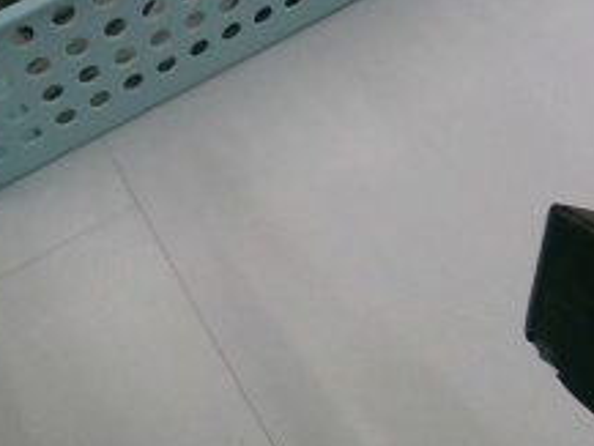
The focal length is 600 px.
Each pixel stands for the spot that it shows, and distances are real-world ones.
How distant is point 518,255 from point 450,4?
0.117 meters

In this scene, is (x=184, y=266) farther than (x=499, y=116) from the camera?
No

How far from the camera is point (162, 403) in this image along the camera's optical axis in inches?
7.58

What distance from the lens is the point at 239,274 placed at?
213 millimetres

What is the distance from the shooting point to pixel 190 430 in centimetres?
18.9

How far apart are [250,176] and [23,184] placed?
93 millimetres

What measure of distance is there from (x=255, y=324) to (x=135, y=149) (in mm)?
87

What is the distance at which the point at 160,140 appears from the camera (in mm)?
236

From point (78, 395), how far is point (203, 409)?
4.3cm

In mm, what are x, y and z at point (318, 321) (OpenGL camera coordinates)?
(6, -33, -207)

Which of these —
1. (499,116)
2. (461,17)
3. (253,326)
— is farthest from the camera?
(461,17)

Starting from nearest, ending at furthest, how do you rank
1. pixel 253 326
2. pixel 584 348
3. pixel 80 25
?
pixel 584 348 < pixel 80 25 < pixel 253 326

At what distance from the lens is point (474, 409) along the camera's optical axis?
196 millimetres

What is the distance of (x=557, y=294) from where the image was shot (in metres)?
0.095

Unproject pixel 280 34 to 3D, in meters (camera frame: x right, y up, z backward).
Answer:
(-0.007, 0.081, -0.253)

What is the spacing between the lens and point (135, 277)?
211 millimetres

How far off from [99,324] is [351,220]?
0.320 feet

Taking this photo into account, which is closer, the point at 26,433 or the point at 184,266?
the point at 26,433

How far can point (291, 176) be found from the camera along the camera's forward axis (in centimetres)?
23.0

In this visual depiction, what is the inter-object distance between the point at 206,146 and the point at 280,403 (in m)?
0.102

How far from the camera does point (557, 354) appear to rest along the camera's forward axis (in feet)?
0.318

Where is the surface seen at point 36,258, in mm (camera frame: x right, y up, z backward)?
(-98, -14, -214)

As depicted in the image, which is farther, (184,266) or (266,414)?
(184,266)
